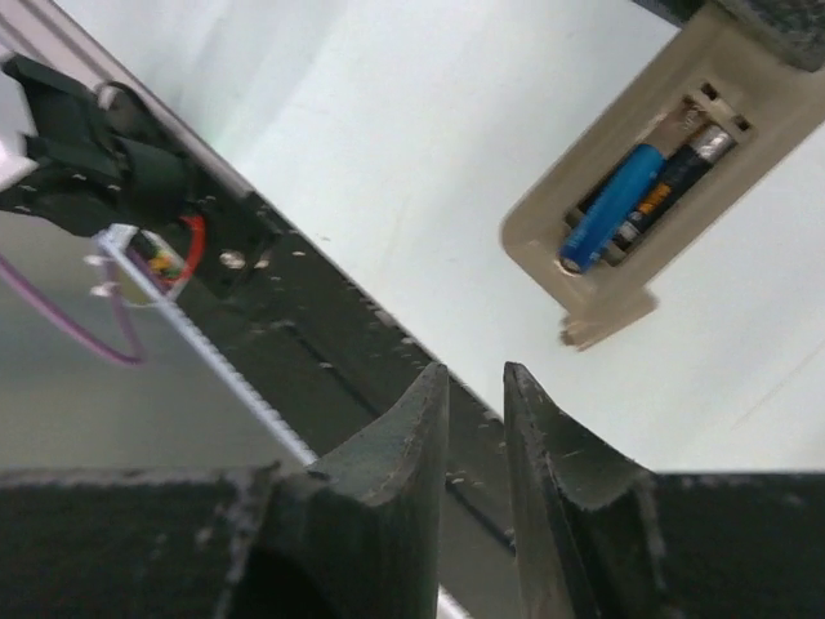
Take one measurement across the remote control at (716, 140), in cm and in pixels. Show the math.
Physical size ≈ 4.7 cm
Opposite edges: (644, 70), (757, 180)
Size in the image = √((757 − 644)² + (180 − 70)²) = 158 px
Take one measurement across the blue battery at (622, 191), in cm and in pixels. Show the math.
Physical size ≈ 4.4 cm
Opposite edges: (568, 267), (655, 147)
Size in the image = √((655 − 568)² + (267 − 147)²) = 148 px
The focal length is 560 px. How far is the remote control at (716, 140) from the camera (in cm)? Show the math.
Depth = focal length × physical size / size in the image = 560 × 4.7 / 158 = 16.7 cm
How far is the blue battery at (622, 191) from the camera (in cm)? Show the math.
Depth = focal length × physical size / size in the image = 560 × 4.4 / 148 = 16.6 cm
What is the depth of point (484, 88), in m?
0.371
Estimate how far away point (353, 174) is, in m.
0.402
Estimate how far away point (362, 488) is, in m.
0.069
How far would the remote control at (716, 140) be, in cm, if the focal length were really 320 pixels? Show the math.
Depth = focal length × physical size / size in the image = 320 × 4.7 / 158 = 9.5 cm
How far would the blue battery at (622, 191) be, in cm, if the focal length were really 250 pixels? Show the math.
Depth = focal length × physical size / size in the image = 250 × 4.4 / 148 = 7.4 cm
